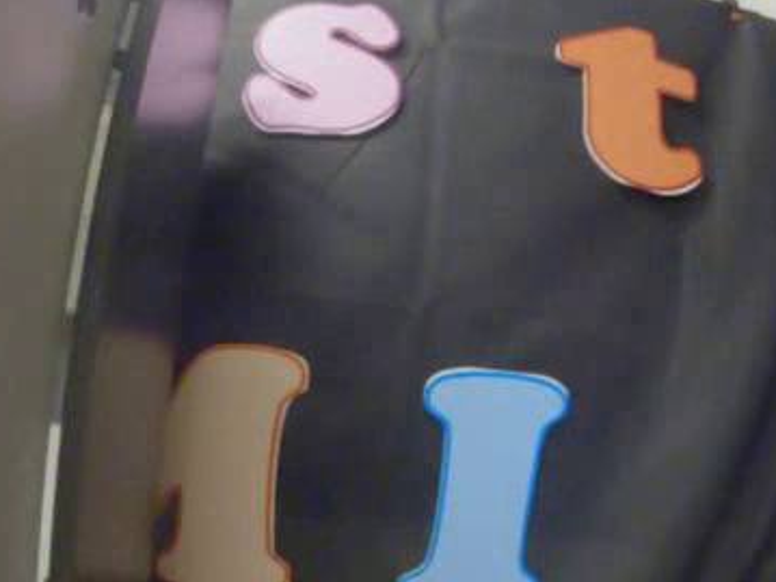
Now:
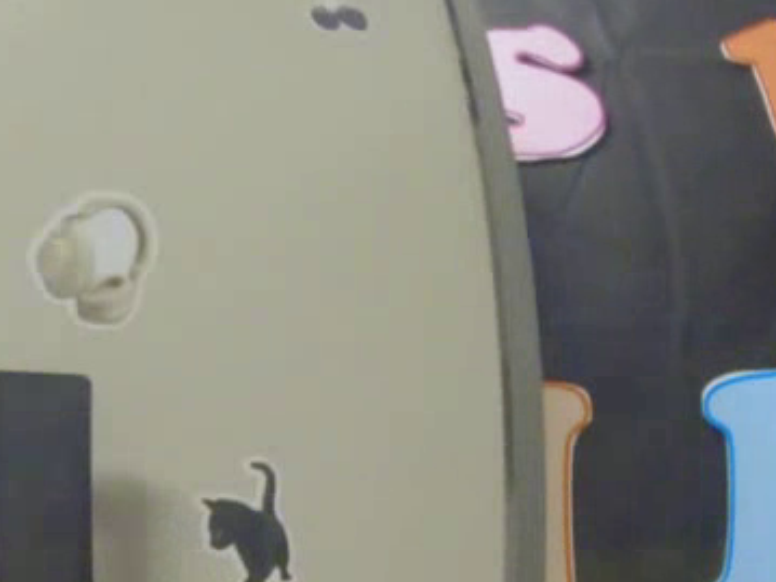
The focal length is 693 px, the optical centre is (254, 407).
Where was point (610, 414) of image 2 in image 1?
[326, 387]
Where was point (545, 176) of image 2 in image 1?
[320, 150]
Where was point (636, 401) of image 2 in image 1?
[355, 379]
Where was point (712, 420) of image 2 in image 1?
[432, 411]
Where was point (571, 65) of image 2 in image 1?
[384, 46]
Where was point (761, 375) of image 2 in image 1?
[496, 375]
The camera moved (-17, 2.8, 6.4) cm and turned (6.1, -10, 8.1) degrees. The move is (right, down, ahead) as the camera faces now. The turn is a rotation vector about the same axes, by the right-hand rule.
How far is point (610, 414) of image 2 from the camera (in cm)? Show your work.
In image 1: (326, 387)
Lens distortion: too large to triangulate
Depth ≈ 68.1 cm
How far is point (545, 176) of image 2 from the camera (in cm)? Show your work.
In image 1: (320, 150)
Lens distortion: too large to triangulate
Depth ≈ 71.2 cm
